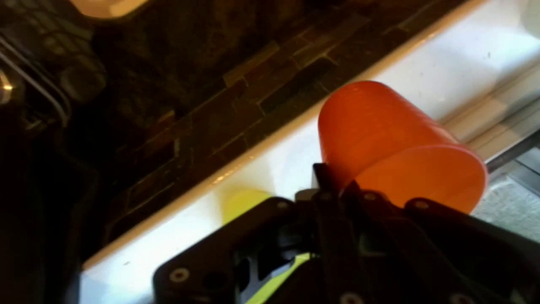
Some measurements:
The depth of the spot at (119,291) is 0.309m.
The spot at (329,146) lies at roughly 0.165m from the camera.
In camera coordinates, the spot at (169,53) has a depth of 0.468m.
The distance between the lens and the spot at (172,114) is 0.502m.
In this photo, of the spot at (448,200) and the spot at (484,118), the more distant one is the spot at (484,118).
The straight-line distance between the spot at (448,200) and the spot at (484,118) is 0.180m.
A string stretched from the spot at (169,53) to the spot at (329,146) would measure 0.385m.
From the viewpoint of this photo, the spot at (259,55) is 0.481m away.
